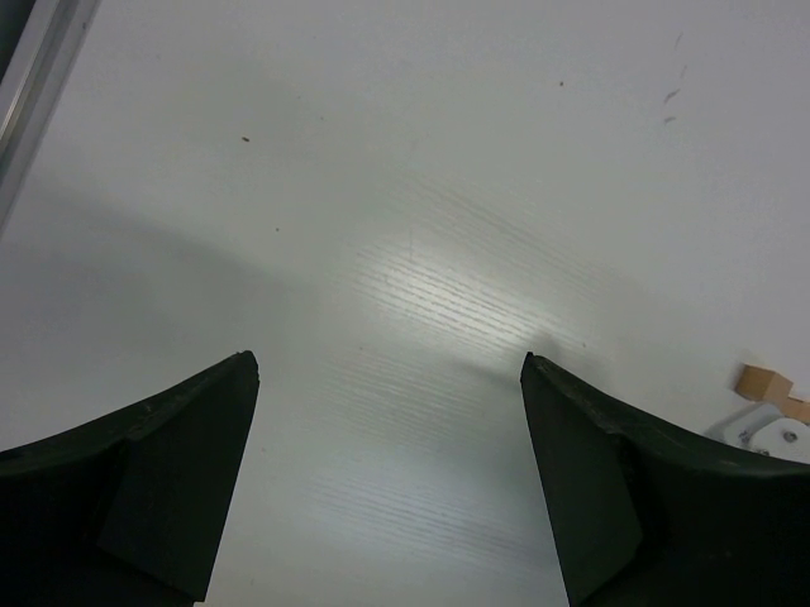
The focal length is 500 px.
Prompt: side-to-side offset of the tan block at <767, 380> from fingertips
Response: right 29.3 cm

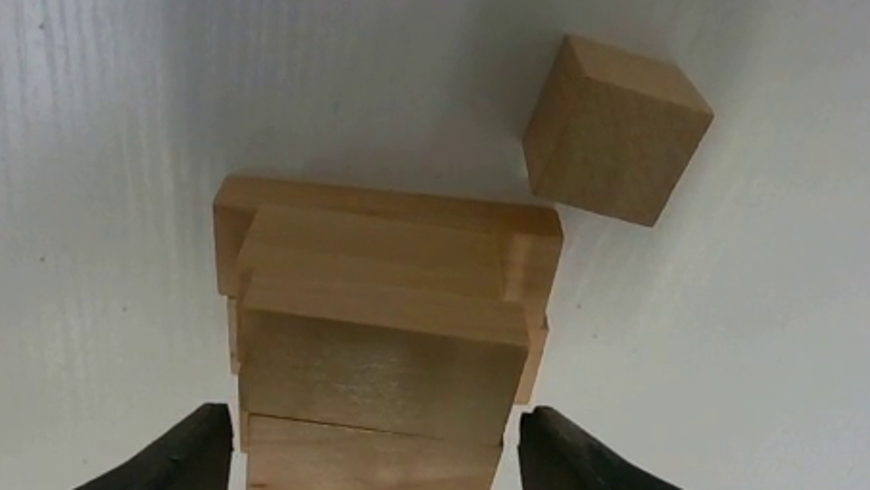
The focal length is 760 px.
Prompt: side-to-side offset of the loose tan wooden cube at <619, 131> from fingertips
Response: right 4.4 cm

